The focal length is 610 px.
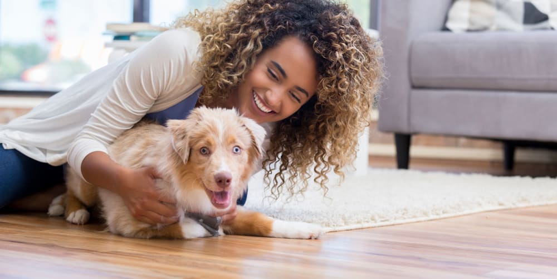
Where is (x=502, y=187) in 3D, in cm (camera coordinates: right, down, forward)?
(104, 22, 283)

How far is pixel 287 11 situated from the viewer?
72.2 inches

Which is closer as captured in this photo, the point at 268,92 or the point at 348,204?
the point at 268,92

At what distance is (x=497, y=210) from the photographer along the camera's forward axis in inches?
90.1

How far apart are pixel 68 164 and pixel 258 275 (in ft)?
3.18

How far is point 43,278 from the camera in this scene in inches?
45.4

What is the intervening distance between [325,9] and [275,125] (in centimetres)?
44

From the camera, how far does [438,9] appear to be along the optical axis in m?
3.65

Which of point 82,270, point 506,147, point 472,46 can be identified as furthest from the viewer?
point 506,147

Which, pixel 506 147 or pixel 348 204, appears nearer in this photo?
pixel 348 204

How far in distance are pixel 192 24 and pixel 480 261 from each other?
1.15m

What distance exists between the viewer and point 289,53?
5.81ft

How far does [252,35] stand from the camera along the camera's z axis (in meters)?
1.78

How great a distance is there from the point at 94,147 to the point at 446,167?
2.94m

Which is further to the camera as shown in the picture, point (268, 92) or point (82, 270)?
point (268, 92)

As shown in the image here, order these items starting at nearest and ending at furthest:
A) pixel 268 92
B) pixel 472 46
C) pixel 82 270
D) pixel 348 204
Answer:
pixel 82 270 → pixel 268 92 → pixel 348 204 → pixel 472 46

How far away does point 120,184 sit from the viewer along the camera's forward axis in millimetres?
1618

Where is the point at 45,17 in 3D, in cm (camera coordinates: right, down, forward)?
(-214, -111, 559)

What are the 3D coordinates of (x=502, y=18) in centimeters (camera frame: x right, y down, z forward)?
(131, -71, 355)

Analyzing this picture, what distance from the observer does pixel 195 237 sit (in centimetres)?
162

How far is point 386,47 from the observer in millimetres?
3459

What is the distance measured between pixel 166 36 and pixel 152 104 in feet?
0.67

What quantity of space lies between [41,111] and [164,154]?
0.74 m
